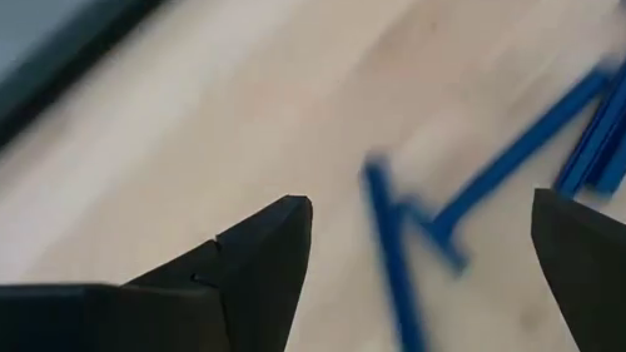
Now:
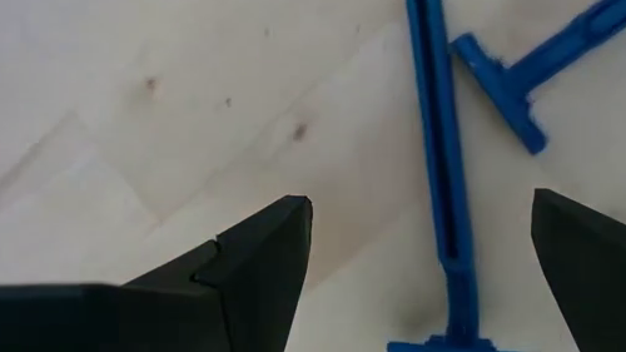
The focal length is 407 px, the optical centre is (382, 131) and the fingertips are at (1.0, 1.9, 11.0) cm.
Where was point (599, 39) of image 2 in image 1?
[495, 183]
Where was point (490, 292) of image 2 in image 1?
out of view
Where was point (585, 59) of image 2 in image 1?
[489, 198]
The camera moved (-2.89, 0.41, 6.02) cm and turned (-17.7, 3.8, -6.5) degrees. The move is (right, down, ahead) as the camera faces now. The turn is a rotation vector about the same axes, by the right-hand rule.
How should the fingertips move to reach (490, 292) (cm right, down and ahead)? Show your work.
In image 1: out of view, so can't triangulate
Depth ≈ 12.6 cm
Right of the camera = (x - centre x) * depth / focal length = (490 - 382) * 12.6 / 407 = 3.3 cm
Down from the camera = (y - centre y) * depth / focal length = (292 - 131) * 12.6 / 407 = 5.0 cm
From the fingertips = (right, down, depth) - fingertips = (3.3, 5.0, 12.6) - (1.0, 1.9, 11.0) = (2.3, 3.1, 1.6) cm
Between the fingers? no
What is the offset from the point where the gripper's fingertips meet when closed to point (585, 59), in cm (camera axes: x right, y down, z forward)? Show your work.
In image 1: (489, 198)
Lens distortion: small
Without the rotation = (489, 198) rotated by (17.7, -3.8, 6.5) degrees = (459, 81)
Shift in x = 459 - 585 = -126 px
Pixels from centre = 459 - 382 = 77 px
Depth = (focal length * move right - pixels from centre * move ahead) / shift = (407 * (-2.89) - 77 * 6.02) / (-126) = (-1176.23 - 463.54) / (-126) = -1639.77 / (-126) = 13.0 cm
Right of the camera = (x - centre x) * depth / focal length = (585 - 382) * 13.0 / 407 = 6.5 cm
Down from the camera = (y - centre y) * depth / focal length = (59 - 131) * 13.0 / 407 = -2.3 cm
From the fingertips = (right, down, depth) - fingertips = (6.5, -2.3, 13.0) - (1.0, 1.9, 11.0) = (5.5, -4.2, 2.0) cm
Between the fingers? no
